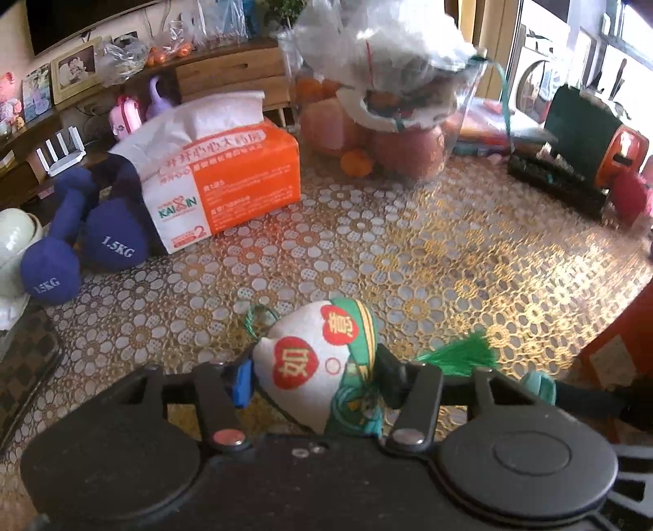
Quick one: depth of the point at 517,379? A rough figure will do.
0.17 m
How far off is the point at 171,123 from whoever took this picture? A rough figure will do.
0.20 m
How far off is the point at 333,41 from whoever took this picture? A rough figure will do.
0.18 m
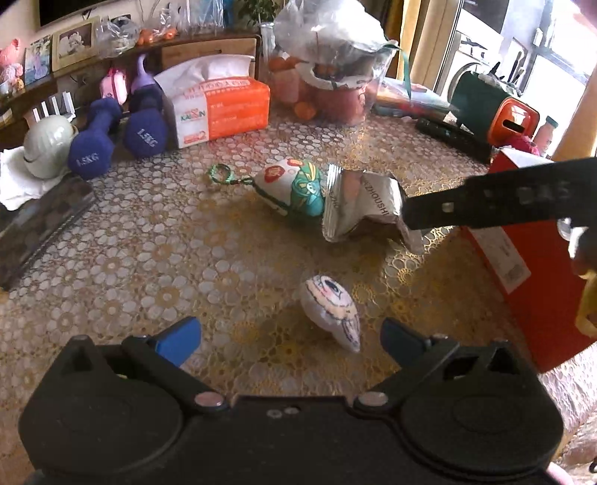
Quick one: depth of the point at 112,340? A rough figure will do.
0.17 m
How far off is the point at 247,231 from whoever took this picture? A rough figure will do.
0.25 m
How far off is the point at 341,297 from whoever took this picture? A rough figure will do.
0.17 m
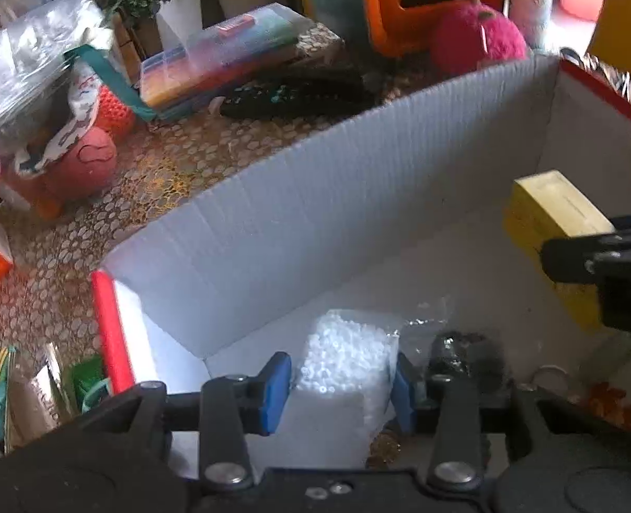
Quick one: depth of the point at 413,26? A rough figure will do.
0.34 m
How far off is the point at 494,269 from whoever took this picture? A rough figure will do.
0.23 m
How far off is the point at 610,276 from whoever took this picture? A rough figure will do.
0.08 m
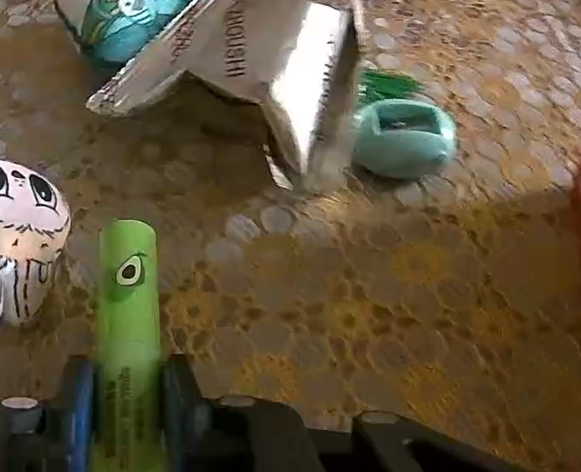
Quick one: depth of the point at 498,226? A rough figure will do.
0.23 m
How far off is the point at 264,198 from whoever took this picture? A rough figure will do.
0.23 m
How far off is the point at 466,361 from whoever took this picture? A rough figure will do.
0.20 m
